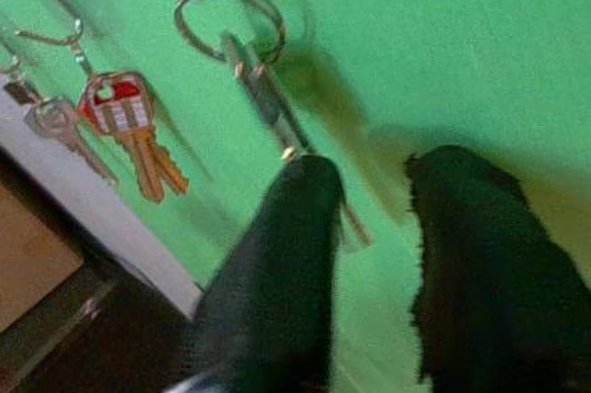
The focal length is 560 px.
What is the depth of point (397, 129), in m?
0.107
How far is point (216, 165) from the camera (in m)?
0.199
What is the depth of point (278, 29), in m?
0.106
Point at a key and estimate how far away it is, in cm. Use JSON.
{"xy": [115, 104], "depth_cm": 18.3}
